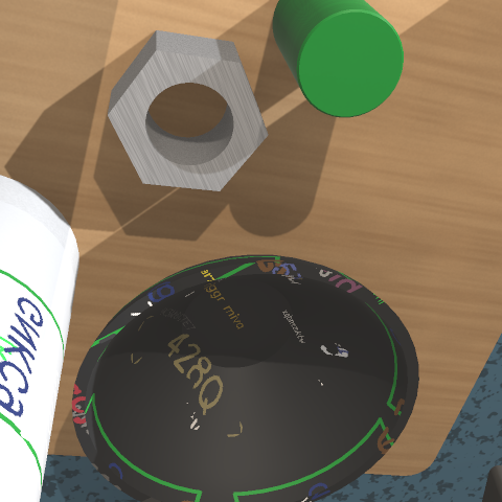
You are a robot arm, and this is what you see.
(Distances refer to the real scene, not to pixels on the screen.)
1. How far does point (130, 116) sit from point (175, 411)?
11 cm
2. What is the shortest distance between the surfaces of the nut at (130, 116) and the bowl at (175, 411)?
2 cm
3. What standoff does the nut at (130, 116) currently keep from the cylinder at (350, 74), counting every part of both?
1 cm
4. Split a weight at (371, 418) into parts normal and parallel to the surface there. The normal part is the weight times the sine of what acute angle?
28 degrees
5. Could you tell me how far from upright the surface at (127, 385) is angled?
38 degrees
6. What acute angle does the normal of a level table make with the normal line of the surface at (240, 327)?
0 degrees
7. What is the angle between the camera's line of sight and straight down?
33 degrees
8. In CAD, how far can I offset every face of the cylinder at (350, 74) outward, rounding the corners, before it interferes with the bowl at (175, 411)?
4 cm
